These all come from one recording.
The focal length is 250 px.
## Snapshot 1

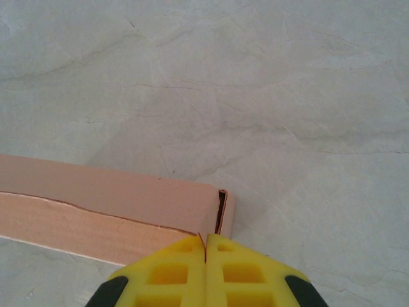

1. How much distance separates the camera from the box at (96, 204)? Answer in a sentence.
Looking through the camera, the box at (96, 204) is about 10.6 centimetres away.
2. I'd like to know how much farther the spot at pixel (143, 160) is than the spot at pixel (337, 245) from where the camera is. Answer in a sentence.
Measured from the camera, the spot at pixel (143, 160) sits behind the spot at pixel (337, 245) by 4.4 centimetres.
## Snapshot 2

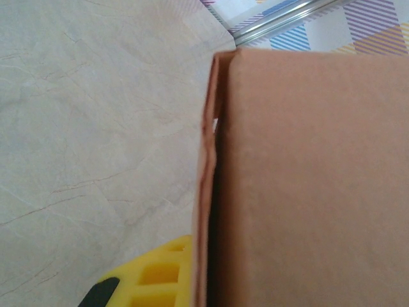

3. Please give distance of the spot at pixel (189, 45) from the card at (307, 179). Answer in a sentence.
The segment joining the spot at pixel (189, 45) and the card at (307, 179) has a length of 36.0 centimetres.
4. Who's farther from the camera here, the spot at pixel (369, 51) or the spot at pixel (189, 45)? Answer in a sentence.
As for the spot at pixel (369, 51) and the spot at pixel (189, 45), the farther away is the spot at pixel (369, 51).
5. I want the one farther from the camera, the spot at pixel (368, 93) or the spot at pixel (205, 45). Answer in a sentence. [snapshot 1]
Looking at the spot at pixel (368, 93) and the spot at pixel (205, 45), the one further back is the spot at pixel (205, 45).
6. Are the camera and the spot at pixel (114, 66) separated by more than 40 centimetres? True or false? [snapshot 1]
false
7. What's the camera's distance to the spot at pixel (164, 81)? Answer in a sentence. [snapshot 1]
The scene depth at the spot at pixel (164, 81) is 24.7 centimetres.
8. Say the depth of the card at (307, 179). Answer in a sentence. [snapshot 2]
The range from the camera to the card at (307, 179) is 5.4 centimetres.
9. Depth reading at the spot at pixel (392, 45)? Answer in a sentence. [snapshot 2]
The spot at pixel (392, 45) is at a depth of 54.6 centimetres.
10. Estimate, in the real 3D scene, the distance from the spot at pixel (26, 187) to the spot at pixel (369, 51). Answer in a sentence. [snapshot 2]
The straight-line distance between the spot at pixel (26, 187) and the spot at pixel (369, 51) is 69.0 centimetres.
